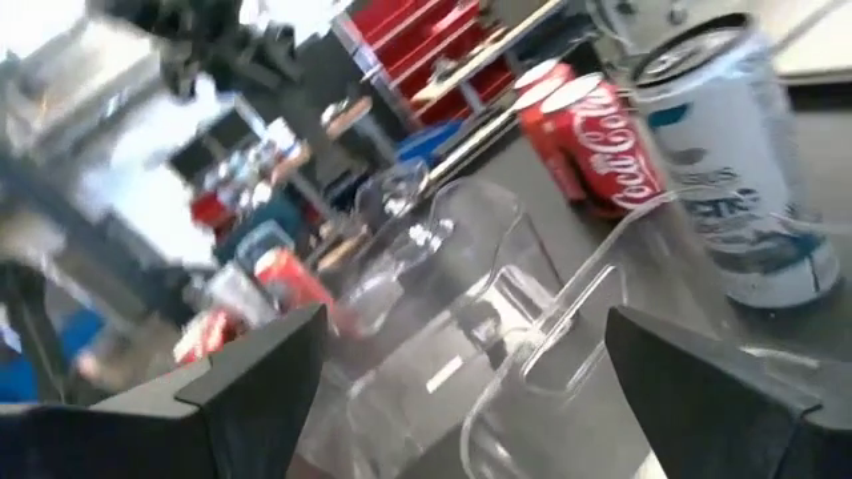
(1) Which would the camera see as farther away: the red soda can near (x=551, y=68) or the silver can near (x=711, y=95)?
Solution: The red soda can
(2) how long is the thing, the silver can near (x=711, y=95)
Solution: 0.163 m
